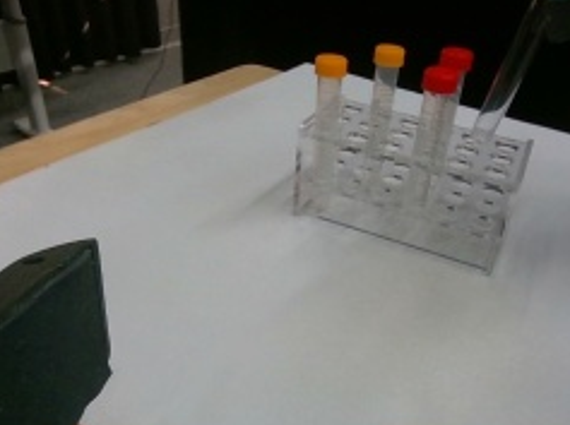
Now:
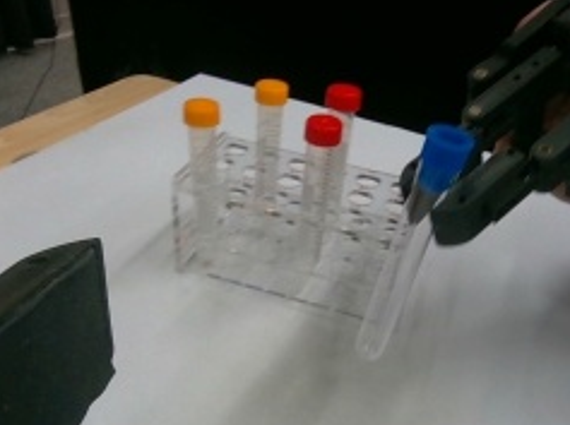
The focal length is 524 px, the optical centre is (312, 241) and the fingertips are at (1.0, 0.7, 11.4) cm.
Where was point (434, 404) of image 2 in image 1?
[531, 335]
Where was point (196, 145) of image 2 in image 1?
[322, 98]
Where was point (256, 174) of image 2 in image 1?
[370, 129]
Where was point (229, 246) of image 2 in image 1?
[342, 192]
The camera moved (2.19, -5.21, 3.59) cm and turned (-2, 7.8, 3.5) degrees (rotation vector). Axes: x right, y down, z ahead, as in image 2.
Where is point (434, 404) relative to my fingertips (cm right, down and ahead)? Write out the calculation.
In image 1: (531, 335)
Lens distortion: small
With the camera's turn undone = (531, 335) rotated by (2, -7.8, -3.5) degrees = (455, 302)
Parallax in y = 302 - 404 = -102 px
Pixels from centre = 302 - 241 = 61 px
Depth = (focal length · move down - pixels from centre · move ahead) / parallax = (524 · (-5.21) - 61 · 3.59) / (-102) = (-2730.04 - 218.99) / (-102) = -2949.03 / (-102) = 28.9 cm
Right of the camera = (x - centre x) · depth / focal length = (434 - 312) · 28.9 / 524 = 6.7 cm
Down from the camera = (y - centre y) · depth / focal length = (404 - 241) · 28.9 / 524 = 9.0 cm
Offset = (right, down, depth) - fingertips = (6.7, 9.0, 28.9) - (1.0, 0.7, 11.4) = (5.7, 8.3, 17.5) cm
Between the fingers? no
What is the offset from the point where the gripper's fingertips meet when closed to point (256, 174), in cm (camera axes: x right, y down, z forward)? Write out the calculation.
In image 1: (370, 129)
Lens distortion: small
With the camera's turn undone = (370, 129) rotated by (2, -7.8, -3.5) degrees = (291, 109)
Parallax in y = 109 - 174 = -65 px
Pixels from centre = 109 - 241 = -132 px
Depth = (focal length · move down - pixels from centre · move ahead) / parallax = (524 · (-5.21) - (-132) · 3.59) / (-65) = (-2730.04 - (-473.88)) / (-65) = -2256.16 / (-65) = 34.7 cm
Right of the camera = (x - centre x) · depth / focal length = (256 - 312) · 34.7 / 524 = -3.7 cm
Down from the camera = (y - centre y) · depth / focal length = (174 - 241) · 34.7 / 524 = -4.4 cm
Offset = (right, down, depth) - fingertips = (-3.7, -4.4, 34.7) - (1.0, 0.7, 11.4) = (-4.7, -5.1, 23.3) cm
Between the fingers? no
